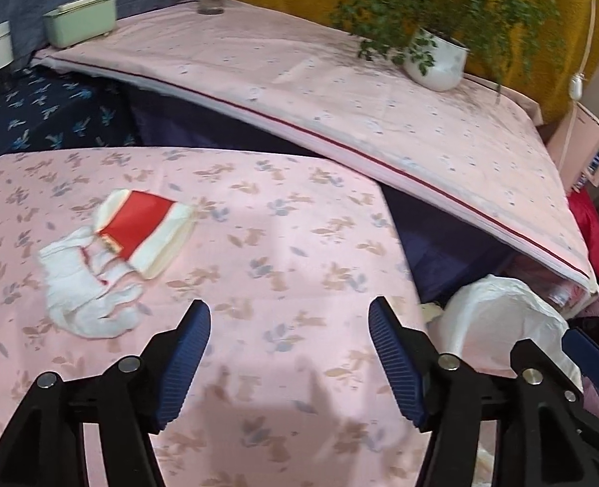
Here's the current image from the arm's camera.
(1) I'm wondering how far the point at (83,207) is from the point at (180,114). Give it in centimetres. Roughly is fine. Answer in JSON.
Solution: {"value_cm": 44}
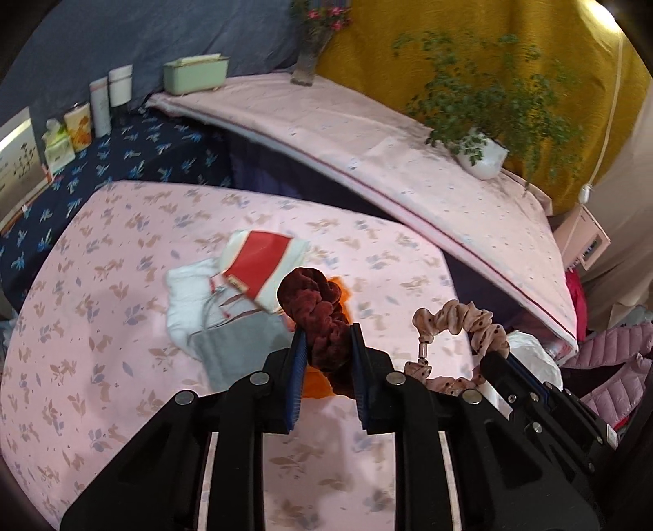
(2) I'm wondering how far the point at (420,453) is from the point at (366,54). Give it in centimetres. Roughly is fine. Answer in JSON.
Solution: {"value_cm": 118}
